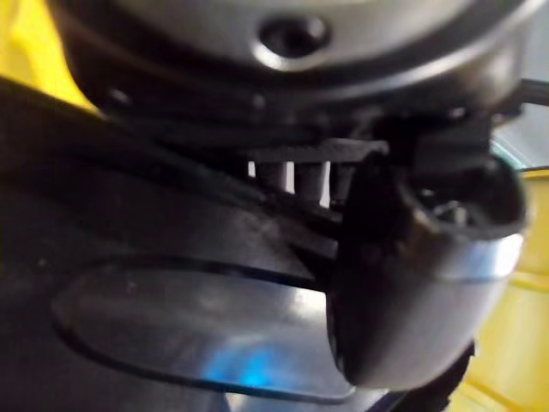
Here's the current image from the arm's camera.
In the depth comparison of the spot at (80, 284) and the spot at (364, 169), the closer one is the spot at (364, 169).
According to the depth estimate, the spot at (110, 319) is 9.6 cm from the camera.
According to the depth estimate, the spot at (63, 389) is 9.2 cm from the camera.
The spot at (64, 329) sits 9.3 cm from the camera.
